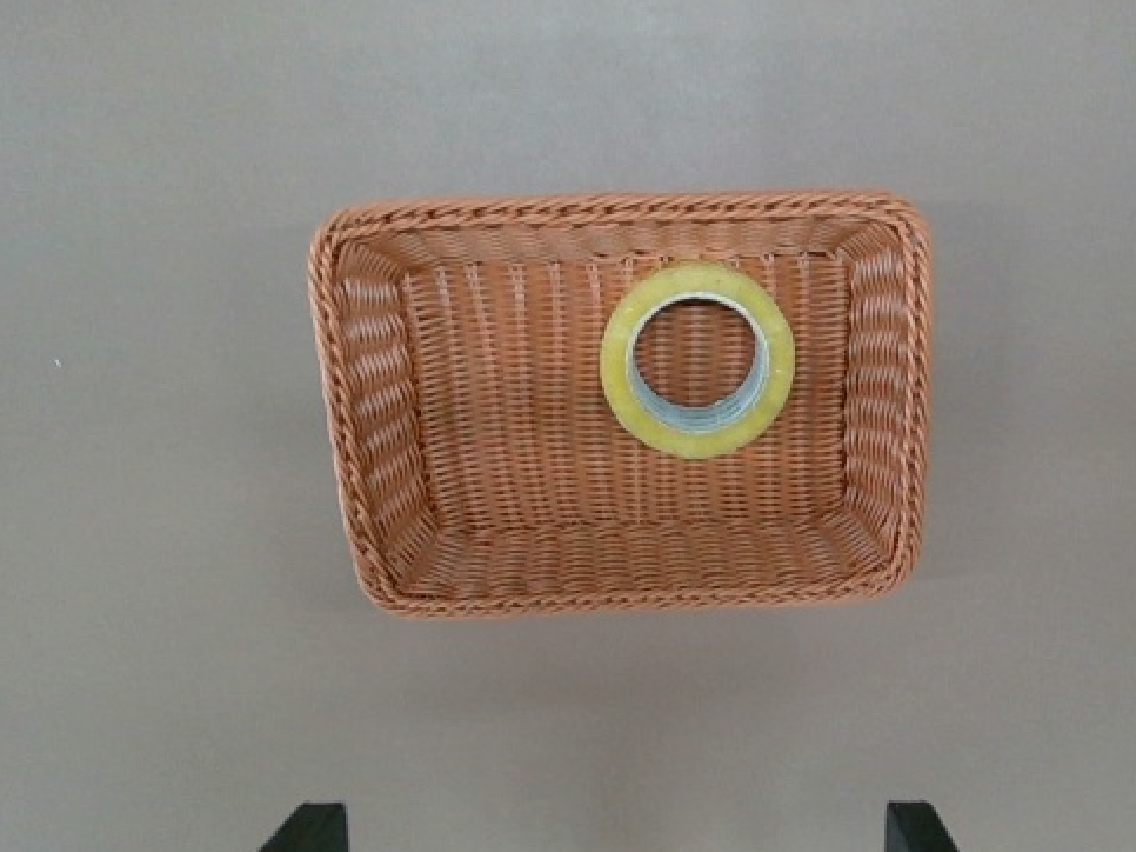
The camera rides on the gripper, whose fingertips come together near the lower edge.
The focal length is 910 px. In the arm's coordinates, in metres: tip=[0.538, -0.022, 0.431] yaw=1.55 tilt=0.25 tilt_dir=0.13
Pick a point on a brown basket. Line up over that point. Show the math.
Brown basket: pixel (499, 493)
Where the gripper would land: (632, 374)
Gap right in the image ≈ -0.089 m
Gap up in the image ≈ -0.087 m
Image right, in the arm's axes = (cos(yaw), sin(yaw)) = (cos(1.55), sin(1.55)) = (0.021, 1.000)
Image up, in the arm's axes = (-sin(yaw), cos(yaw)) = (-1.000, 0.021)
Move = gap right × image right + gap up × image up = -0.089 × (0.021, 1.000) + (-0.087) × (-1.000, 0.021) = (0.085, -0.091) m
Target = tip + move = (0.538, -0.022) + (0.085, -0.091) = (0.623, -0.113) m
Distance to move = √(0.085² + (-0.091)²) = 0.125 m
Lined up before the move (within 0.02 m)? 0.125 ≥ 0.02, so no
